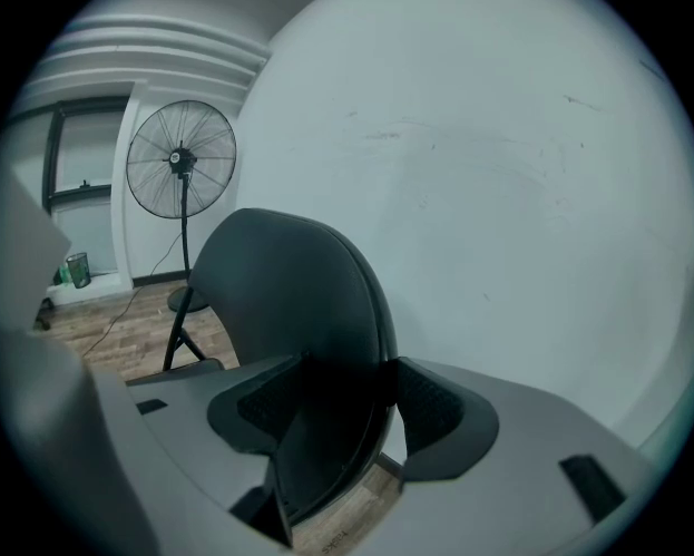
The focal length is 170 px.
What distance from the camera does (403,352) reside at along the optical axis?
34.3cm

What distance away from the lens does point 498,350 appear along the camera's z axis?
220mm

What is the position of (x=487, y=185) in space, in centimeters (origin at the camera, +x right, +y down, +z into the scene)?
(22.5, -14.9, 20.4)

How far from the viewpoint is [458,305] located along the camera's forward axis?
26.3 centimetres

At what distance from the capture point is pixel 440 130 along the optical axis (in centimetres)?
22.8

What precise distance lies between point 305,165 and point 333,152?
12.5cm

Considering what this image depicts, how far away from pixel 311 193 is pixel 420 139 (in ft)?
1.073

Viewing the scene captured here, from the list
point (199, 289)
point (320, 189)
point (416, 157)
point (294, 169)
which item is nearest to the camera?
point (199, 289)

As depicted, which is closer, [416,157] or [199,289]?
[199,289]

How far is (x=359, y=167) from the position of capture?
0.352 metres

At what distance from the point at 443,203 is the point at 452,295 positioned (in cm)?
16.3

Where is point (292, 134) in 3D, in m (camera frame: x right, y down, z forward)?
(-0.206, -0.540, 0.504)

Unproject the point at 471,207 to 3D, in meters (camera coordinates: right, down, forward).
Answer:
(0.204, -0.115, 0.227)

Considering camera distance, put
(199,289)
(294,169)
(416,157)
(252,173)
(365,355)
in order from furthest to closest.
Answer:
1. (252,173)
2. (294,169)
3. (416,157)
4. (199,289)
5. (365,355)

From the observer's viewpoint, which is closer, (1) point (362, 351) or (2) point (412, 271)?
(1) point (362, 351)

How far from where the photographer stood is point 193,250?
4.153ft

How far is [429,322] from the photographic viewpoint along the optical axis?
0.985 feet

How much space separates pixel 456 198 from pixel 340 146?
0.322 m

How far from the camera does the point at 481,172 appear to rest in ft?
0.670

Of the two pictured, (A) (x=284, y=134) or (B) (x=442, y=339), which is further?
(A) (x=284, y=134)

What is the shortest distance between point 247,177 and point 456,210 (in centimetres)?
106.2

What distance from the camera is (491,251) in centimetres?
21.8

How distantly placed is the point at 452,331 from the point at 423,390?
0.269m
